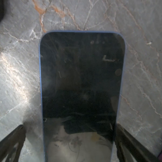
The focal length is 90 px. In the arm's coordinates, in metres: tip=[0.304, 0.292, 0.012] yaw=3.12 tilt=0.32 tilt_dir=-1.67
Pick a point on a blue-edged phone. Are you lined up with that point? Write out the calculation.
Blue-edged phone: at (81, 77)
Going straight down, the gripper lands at: (67, 129)
Gap right in the image ≈ 0.013 m
Gap up in the image ≈ 0.052 m
Image right, in the arm's axes = (cos(yaw), sin(yaw)) = (cos(3.12), sin(3.12)) = (-1.000, 0.022)
Image up, in the arm's axes = (-sin(yaw), cos(yaw)) = (-0.022, -1.000)
Move = gap right × image right + gap up × image up = 0.013 × (-1.000, 0.022) + 0.052 × (-0.022, -1.000) = (-0.014, -0.052) m
Target = tip + move = (0.304, 0.292) + (-0.014, -0.052) = (0.290, 0.240) m
Length of the move = √((-0.014)² + (-0.052)²) = 0.054 m
Lined up (within 0.02 m)? 0.054 ≥ 0.02, so no
